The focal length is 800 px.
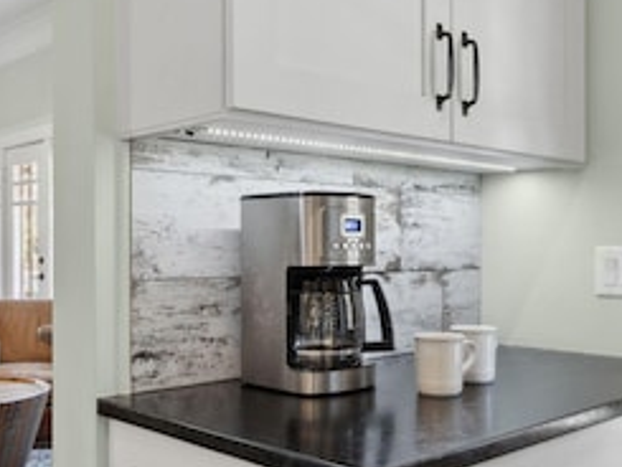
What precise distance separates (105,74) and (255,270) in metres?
0.46

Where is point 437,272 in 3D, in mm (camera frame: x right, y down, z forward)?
(343, 107, 2127)

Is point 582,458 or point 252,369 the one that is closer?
point 582,458

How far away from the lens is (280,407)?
4.57 ft

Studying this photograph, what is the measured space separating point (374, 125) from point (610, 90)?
83cm

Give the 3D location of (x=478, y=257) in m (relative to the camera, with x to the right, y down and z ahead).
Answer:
(0.48, 0.07, 2.25)

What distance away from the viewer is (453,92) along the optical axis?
1623 mm

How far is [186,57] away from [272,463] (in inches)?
26.6

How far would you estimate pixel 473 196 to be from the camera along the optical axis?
225cm

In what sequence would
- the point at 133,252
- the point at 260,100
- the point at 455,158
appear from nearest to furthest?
the point at 260,100
the point at 133,252
the point at 455,158

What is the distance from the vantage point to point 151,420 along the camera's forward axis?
1.33m

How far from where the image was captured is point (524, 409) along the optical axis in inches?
52.6

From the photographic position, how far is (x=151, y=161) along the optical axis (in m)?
1.55

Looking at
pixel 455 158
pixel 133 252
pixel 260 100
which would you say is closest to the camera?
pixel 260 100

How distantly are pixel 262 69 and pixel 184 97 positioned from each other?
15 centimetres

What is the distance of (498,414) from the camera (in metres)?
1.30

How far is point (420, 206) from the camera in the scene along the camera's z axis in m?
2.09

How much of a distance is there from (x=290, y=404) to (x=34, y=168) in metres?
5.67

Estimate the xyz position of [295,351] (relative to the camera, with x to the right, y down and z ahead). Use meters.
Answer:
(-0.03, 0.23, 1.51)

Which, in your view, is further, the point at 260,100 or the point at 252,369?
the point at 252,369

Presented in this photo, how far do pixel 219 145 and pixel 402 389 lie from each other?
0.62 m

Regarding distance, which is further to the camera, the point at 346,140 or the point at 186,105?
the point at 346,140

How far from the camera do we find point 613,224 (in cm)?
197
